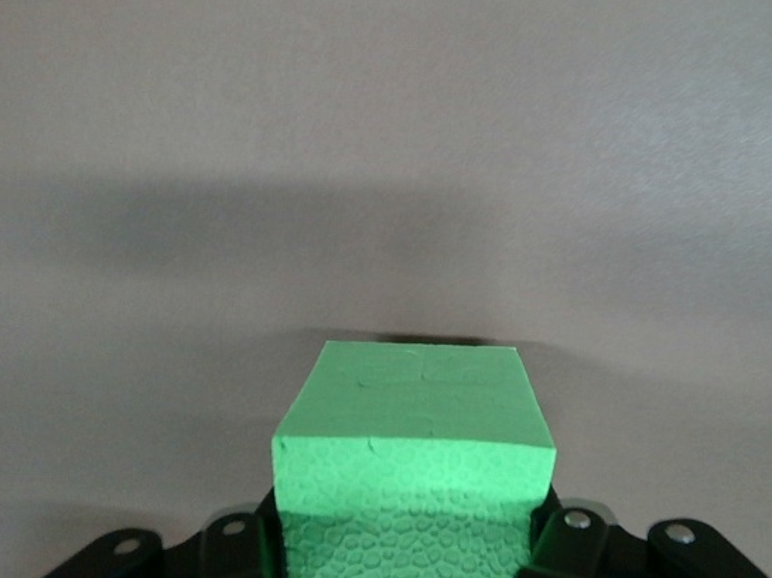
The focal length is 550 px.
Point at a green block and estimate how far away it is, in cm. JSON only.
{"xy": [416, 454], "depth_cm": 11.4}
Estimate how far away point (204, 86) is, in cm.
18.4
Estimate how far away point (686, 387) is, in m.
0.19
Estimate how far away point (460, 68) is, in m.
0.18
